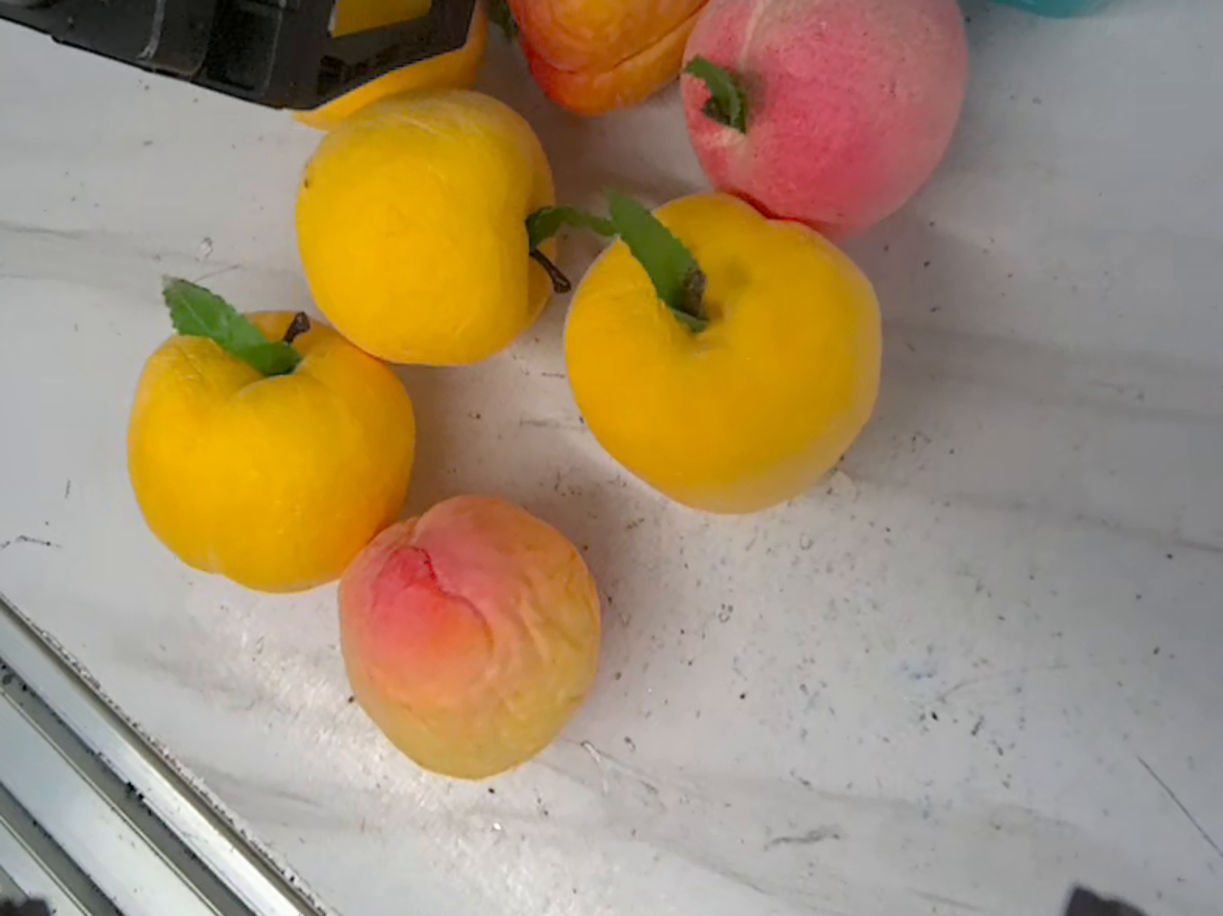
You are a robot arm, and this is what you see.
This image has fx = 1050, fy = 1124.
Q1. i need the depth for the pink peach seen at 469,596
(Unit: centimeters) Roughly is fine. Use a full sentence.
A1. In camera coordinates, the pink peach seen at 469,596 has a depth of 25 cm.

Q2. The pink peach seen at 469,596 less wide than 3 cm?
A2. nope

